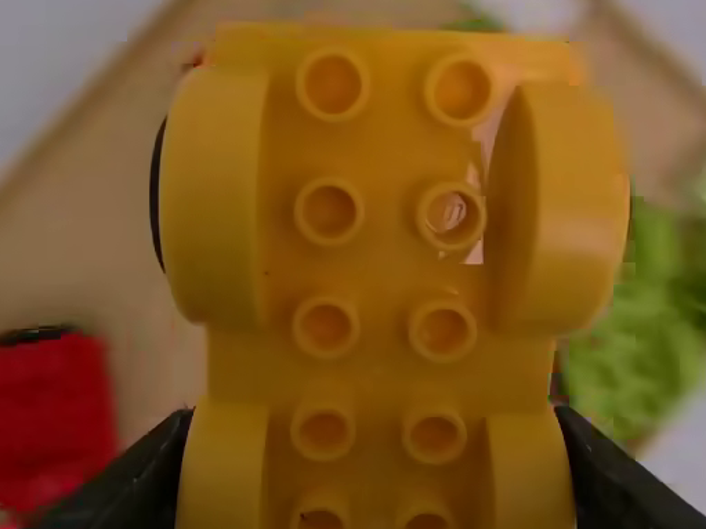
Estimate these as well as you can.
From the camera's viewpoint, the closer of the surface at (691, 450) and the surface at (242, 97) is the surface at (242, 97).
Relative to the camera, the surface at (616, 97) sits at a depth of two hundred twenty-five millimetres.
Looking through the camera, the surface at (267, 329) is about seventy-four millimetres away.
The distance between the camera and the surface at (198, 510) comes out to seventy-one millimetres.
